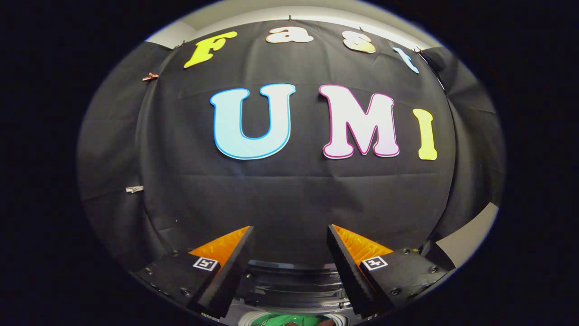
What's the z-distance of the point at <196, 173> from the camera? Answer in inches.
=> ~18.0in
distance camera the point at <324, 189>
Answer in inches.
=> ~18.8in
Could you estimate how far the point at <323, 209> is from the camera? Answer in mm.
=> ~481mm
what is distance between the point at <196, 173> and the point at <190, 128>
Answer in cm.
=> ~20.2cm
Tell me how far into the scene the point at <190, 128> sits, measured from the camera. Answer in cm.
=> ~44.7cm
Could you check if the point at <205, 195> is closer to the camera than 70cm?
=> yep
